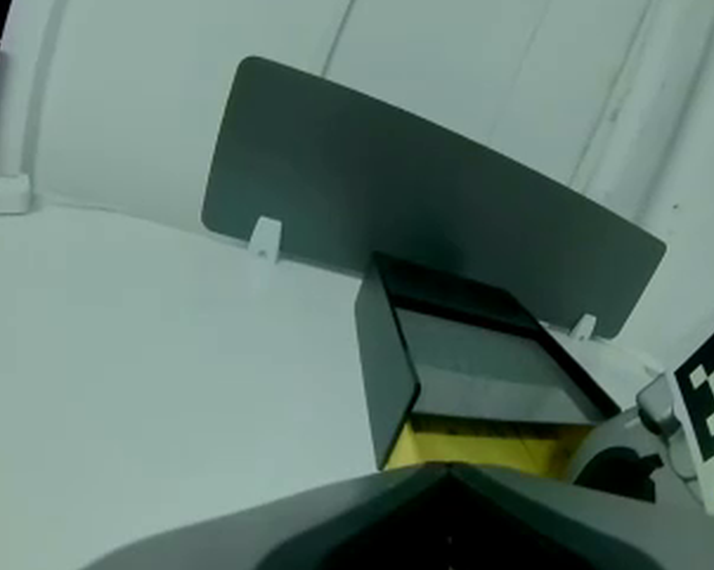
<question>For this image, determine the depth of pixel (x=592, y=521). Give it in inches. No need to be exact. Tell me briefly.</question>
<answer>Roughly 2 inches from the viewpoint.</answer>
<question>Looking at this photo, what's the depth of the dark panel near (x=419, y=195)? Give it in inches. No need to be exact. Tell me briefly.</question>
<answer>Approximately 19 inches.</answer>
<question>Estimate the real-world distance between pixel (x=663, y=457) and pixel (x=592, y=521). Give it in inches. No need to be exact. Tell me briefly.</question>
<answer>About 6 inches, straight-line.</answer>
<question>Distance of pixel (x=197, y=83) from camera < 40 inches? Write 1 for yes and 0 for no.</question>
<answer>1</answer>
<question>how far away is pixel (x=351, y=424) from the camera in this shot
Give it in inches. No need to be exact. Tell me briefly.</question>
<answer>11 inches or so.</answer>
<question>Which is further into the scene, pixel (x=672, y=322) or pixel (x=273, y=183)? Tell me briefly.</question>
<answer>Pixel (x=672, y=322) is the farther one.</answer>
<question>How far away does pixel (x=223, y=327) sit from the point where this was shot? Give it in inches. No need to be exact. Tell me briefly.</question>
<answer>14 inches from the camera.</answer>
